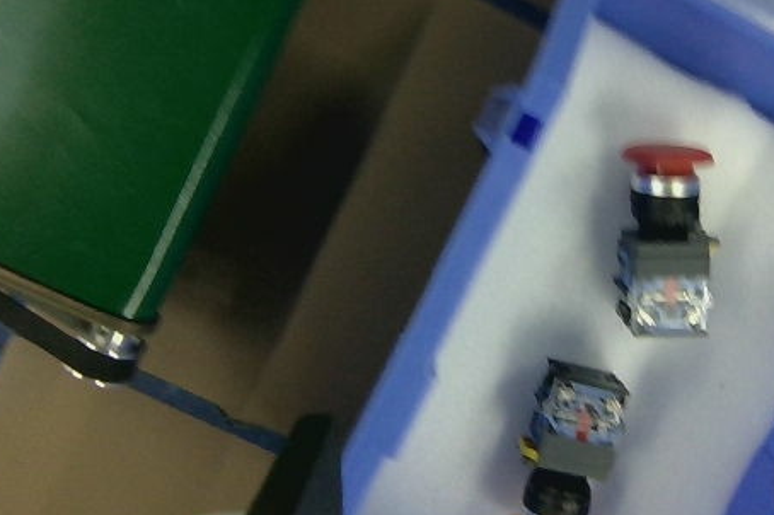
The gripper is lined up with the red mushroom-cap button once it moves 2.1 inches to the right and 1.5 inches up.
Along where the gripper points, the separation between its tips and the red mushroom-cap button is 7.1 inches.
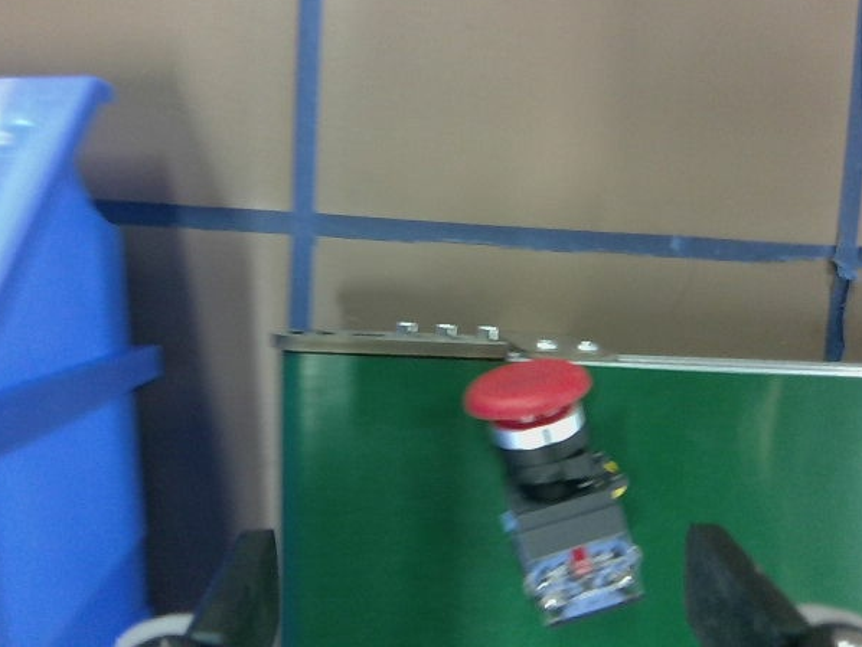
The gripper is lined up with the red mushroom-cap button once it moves 1.0 inches to the right and 0.8 inches up.
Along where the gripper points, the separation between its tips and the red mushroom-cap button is 2.8 inches.
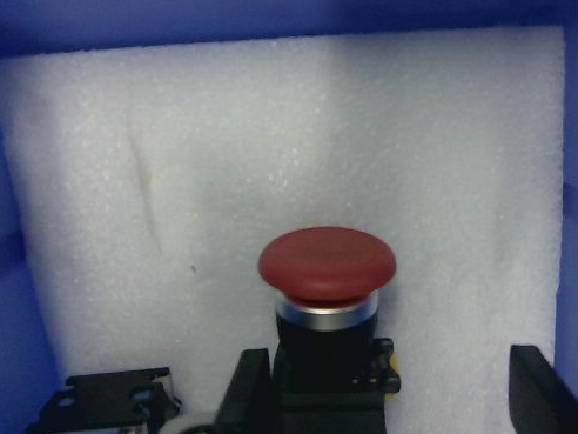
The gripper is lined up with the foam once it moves 2.7 inches to the left and 2.4 inches up.
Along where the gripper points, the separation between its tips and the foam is 0.5 inches.
